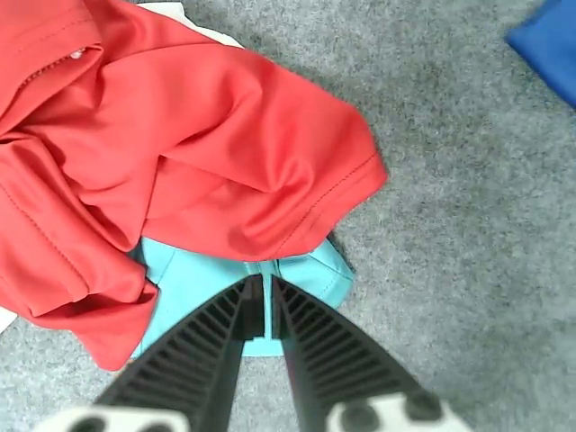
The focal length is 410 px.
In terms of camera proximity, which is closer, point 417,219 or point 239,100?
point 239,100

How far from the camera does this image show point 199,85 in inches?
7.64

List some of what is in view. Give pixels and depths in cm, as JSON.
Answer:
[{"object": "teal shirt", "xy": [297, 274], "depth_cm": 24.4}, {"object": "crumpled red shirt", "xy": [181, 153], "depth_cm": 19.0}]

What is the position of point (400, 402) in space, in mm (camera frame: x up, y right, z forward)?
(-35, 21, 77)

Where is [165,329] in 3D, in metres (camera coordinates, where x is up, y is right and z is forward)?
(-0.070, -0.075, 0.253)

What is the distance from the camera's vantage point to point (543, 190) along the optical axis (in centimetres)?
24.1

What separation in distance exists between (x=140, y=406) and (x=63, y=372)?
0.820ft

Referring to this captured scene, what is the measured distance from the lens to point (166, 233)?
0.668 feet

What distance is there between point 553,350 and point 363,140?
176mm

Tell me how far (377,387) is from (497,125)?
208mm

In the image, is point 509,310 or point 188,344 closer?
point 188,344

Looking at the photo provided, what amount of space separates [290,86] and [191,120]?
65mm

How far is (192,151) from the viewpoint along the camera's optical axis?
0.628 feet

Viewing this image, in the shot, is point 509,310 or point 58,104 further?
point 509,310

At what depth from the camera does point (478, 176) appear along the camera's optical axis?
0.800 feet

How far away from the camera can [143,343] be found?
25.8 centimetres

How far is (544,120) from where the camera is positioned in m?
0.24

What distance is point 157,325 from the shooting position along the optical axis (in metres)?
0.25
